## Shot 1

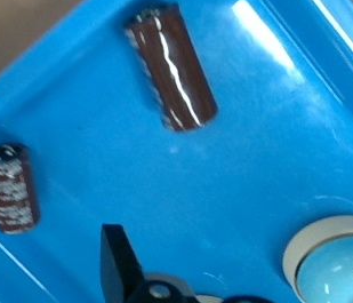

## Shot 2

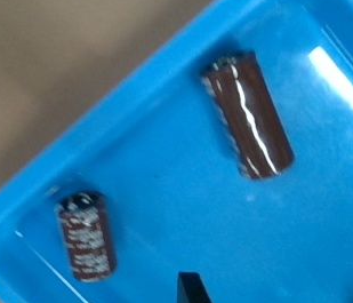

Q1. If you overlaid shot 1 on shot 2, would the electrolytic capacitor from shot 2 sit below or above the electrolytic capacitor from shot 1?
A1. Below.

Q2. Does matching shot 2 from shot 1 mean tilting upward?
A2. Yes.

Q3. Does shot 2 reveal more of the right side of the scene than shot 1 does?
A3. No.

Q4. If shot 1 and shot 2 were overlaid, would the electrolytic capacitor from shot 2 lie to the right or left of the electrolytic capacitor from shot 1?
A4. Right.

